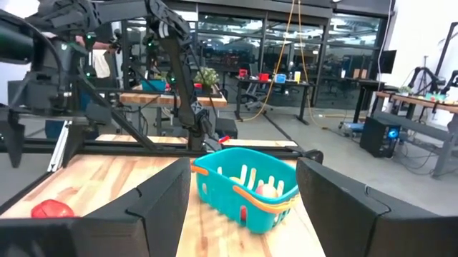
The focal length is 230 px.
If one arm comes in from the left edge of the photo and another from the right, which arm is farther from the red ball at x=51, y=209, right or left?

Right

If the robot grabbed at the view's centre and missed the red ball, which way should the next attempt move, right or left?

Left

